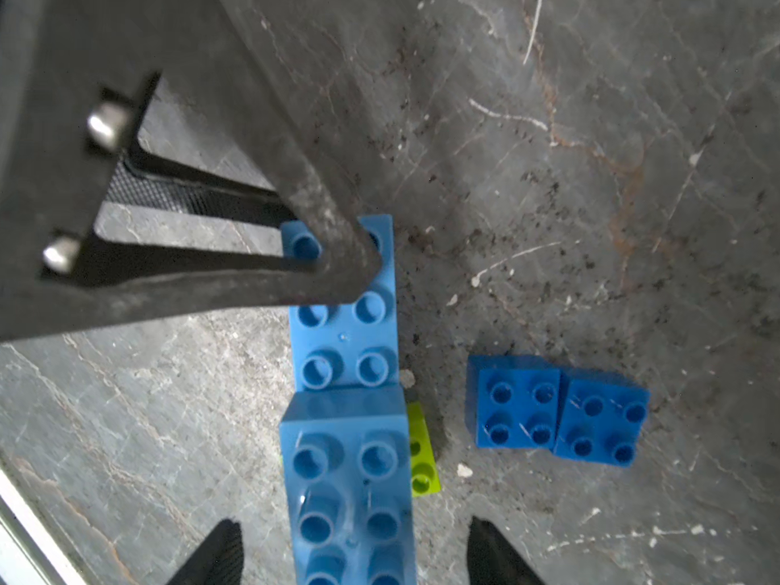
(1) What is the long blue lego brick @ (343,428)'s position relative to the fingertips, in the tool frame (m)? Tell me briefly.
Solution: It needs 0.005 m left, 0.027 m up and 0.007 m forward.
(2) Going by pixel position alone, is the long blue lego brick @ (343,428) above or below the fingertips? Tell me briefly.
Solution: In the picture, the long blue lego brick @ (343,428) is above the fingertips.
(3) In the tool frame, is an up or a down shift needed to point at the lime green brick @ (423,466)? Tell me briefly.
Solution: Shift down.
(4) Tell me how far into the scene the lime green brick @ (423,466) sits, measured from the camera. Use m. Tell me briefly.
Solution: It's about 0.159 m away.
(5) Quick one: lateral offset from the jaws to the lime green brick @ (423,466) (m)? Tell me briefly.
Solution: Looks like 0.025 m right.
